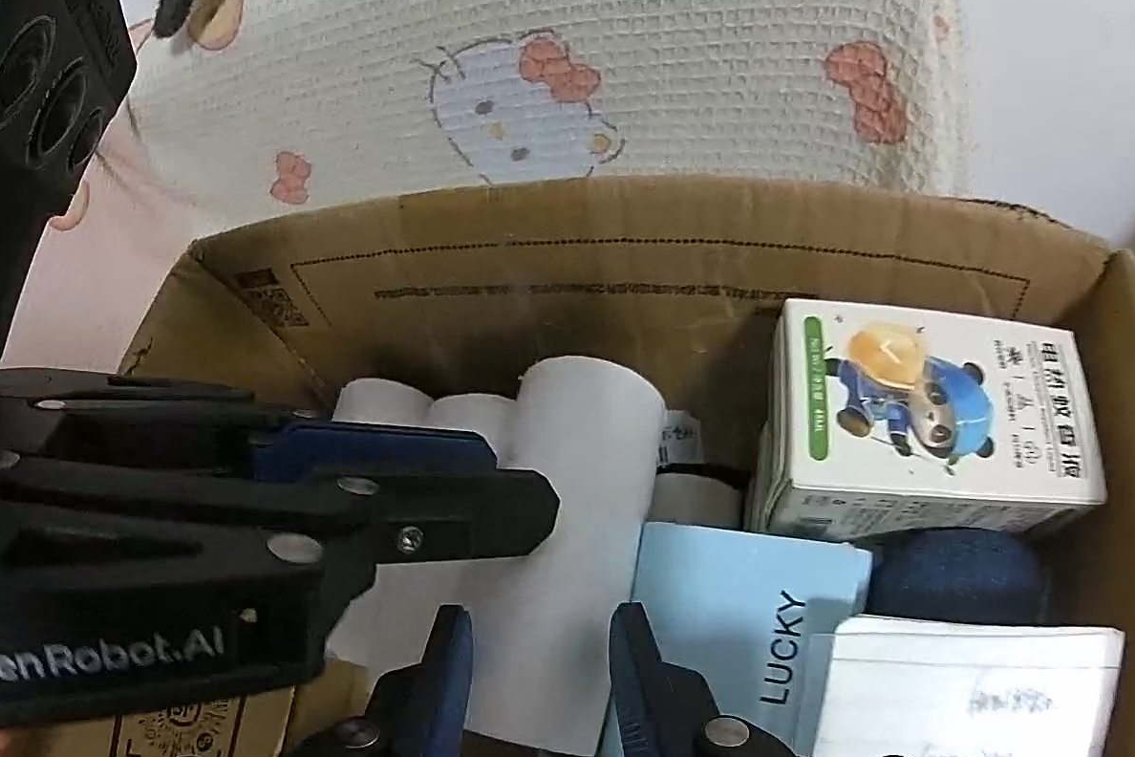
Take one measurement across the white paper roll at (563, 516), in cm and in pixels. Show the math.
Physical span ≈ 10.1 cm
Edges: (515, 742), (597, 359)
Apparent span = √((597 − 515)² + (742 − 359)²) = 392 px
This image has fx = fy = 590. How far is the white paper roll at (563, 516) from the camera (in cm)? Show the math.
Depth = focal length × physical span / apparent span = 590 × 10.1 / 392 = 15.2 cm
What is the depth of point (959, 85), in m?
0.21
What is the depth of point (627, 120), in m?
0.28
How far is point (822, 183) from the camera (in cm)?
11.2
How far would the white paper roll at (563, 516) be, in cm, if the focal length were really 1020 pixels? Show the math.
Depth = focal length × physical span / apparent span = 1020 × 10.1 / 392 = 26.3 cm
